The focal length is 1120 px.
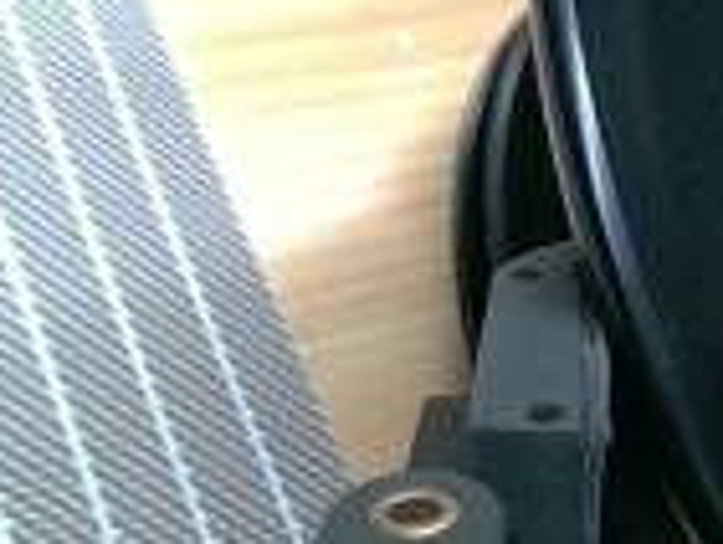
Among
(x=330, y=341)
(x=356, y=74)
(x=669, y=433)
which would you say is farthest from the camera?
(x=356, y=74)

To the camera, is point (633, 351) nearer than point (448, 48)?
Yes

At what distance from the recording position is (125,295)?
7.42 inches

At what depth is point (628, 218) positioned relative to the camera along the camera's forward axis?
3.69 inches

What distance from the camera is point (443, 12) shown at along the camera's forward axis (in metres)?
0.25

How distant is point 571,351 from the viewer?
86 mm

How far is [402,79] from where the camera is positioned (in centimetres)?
23.7

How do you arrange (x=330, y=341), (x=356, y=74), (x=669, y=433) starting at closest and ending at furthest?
(x=669, y=433)
(x=330, y=341)
(x=356, y=74)

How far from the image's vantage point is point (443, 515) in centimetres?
7.1

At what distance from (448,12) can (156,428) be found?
12.1cm

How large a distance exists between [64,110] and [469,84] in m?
0.08

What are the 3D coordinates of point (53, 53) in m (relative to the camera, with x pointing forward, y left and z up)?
(0.207, 0.051, 0.038)

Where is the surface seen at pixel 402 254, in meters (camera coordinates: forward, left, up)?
(0.214, -0.008, 0.003)

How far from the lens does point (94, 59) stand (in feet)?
0.69

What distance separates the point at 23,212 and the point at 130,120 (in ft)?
0.09

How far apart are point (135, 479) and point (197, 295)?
33mm

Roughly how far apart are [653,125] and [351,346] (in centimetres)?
7.9

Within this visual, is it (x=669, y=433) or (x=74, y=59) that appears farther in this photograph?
(x=74, y=59)

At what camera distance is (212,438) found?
0.594ft

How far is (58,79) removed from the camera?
0.673 ft

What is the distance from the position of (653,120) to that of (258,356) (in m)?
0.08

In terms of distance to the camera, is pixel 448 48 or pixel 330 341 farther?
pixel 448 48

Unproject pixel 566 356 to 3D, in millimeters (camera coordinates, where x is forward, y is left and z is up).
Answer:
(84, -16, -7)
